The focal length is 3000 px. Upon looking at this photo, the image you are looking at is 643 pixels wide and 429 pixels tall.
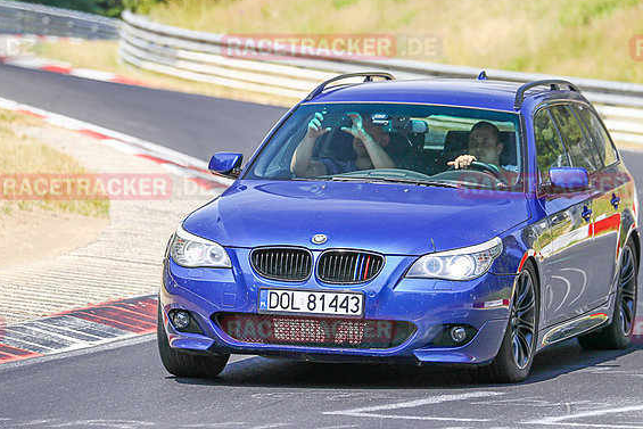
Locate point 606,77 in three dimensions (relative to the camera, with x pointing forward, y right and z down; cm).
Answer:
(6329, 601, -289)

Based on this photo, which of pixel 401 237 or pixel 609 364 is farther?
pixel 609 364

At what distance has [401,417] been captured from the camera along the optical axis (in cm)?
1505

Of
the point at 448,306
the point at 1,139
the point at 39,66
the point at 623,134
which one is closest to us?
the point at 448,306

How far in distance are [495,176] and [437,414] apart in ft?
11.0

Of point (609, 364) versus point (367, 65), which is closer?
point (609, 364)

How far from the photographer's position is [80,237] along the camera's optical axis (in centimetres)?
2984

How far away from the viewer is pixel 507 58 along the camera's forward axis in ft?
223

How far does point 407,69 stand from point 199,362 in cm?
3974

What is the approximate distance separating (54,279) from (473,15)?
1981 inches

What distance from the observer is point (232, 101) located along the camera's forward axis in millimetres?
55757

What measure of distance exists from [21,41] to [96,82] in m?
15.5

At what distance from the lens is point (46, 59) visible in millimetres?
66524

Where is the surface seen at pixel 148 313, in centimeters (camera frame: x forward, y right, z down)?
(2251, -130, 74)

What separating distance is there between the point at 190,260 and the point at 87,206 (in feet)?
54.8

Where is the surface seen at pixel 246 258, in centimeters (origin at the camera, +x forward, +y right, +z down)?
(1620, -41, 24)

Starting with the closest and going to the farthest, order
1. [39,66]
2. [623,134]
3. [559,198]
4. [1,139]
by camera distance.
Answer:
[559,198], [1,139], [623,134], [39,66]

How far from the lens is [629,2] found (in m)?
71.7

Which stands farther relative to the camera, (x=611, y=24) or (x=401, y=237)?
(x=611, y=24)

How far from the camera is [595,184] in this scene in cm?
2032

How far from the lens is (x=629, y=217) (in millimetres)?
21523

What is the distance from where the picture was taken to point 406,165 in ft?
60.3

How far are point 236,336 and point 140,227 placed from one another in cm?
1461
